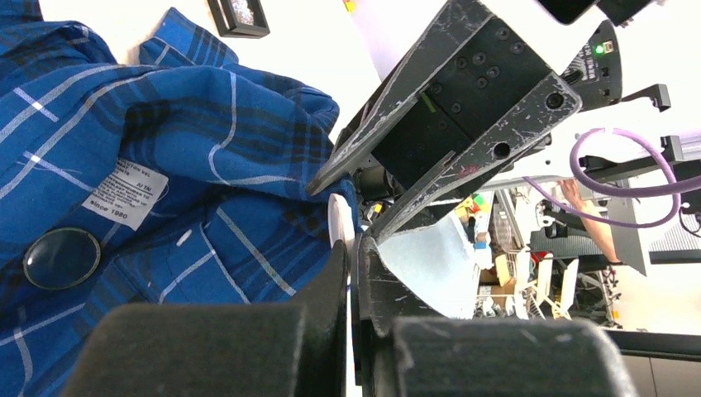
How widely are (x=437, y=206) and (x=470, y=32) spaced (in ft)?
0.304

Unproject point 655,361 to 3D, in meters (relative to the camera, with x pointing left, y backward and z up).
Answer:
(-3.071, -3.621, -1.672)

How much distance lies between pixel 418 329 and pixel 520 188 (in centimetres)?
154.7

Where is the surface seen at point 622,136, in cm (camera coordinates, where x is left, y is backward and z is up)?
(-27.6, -36.7, 6.5)

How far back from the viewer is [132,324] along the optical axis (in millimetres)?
33

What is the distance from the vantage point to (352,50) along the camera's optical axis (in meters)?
0.678

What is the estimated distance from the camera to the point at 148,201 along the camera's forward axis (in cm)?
28.7

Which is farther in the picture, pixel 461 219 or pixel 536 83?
pixel 461 219

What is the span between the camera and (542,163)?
0.472 metres

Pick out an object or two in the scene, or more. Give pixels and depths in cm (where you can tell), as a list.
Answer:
- thin pale round disc (337,217): 14.5 cm
- cloth (207,124)

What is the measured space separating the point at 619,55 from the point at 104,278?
0.391m

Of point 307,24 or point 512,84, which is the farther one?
point 307,24

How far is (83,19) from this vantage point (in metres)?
0.315

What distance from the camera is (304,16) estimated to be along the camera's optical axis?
0.572 metres

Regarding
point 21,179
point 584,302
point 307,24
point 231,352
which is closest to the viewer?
point 231,352

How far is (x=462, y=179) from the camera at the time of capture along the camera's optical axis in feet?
0.563

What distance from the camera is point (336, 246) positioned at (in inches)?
5.31

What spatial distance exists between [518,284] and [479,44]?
3498 millimetres
